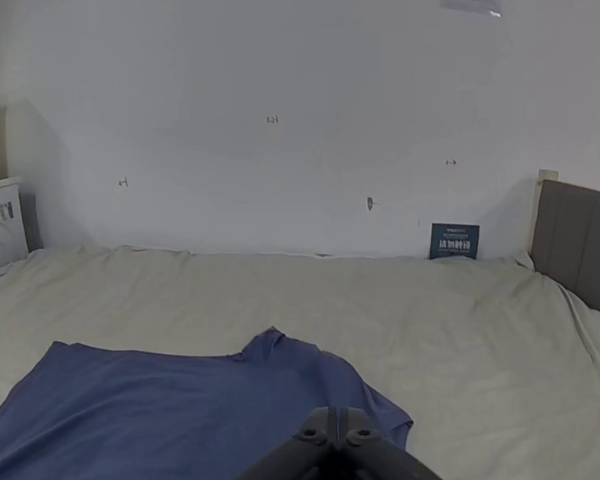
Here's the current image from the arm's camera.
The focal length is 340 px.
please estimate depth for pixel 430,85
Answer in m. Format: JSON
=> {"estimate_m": 1.005}
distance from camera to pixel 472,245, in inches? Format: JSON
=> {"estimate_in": 43.6}
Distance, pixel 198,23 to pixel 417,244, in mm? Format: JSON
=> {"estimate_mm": 1150}
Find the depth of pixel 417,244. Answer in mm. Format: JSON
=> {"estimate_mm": 1146}
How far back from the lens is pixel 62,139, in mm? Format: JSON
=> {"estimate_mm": 1302}
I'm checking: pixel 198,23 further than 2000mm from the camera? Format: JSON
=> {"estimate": false}
